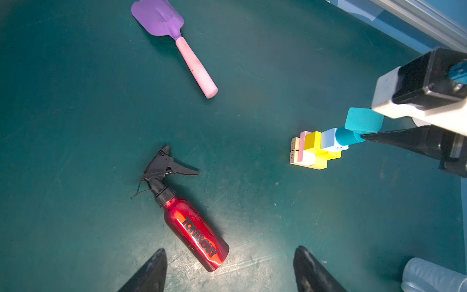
If a printer prints this photo starting from its bottom edge, which of the teal cylinder @ 347,138 or the red spray bottle @ 195,232 gets printed first?

the red spray bottle

If a horizontal line swept up the image from its bottom edge, which would it touch first, the red spray bottle @ 195,232 or the teal cylinder @ 347,138?

the red spray bottle

Gust hitting the teal cylinder @ 347,138 on its outward-facing side: would it move left or right in the photo?

left

Assuming the lens faces south, is the teal house-shaped block @ 363,122 west or east of the red spray bottle @ 195,232?

west

Suppose the teal cylinder @ 347,138 is centered in the frame; which way should the camera turn to center the red spray bottle @ 195,232 instead, right or left?

left

From the camera's view, which way, left or right, would the gripper need to slide to meet the teal house-shaped block @ 363,122?

right

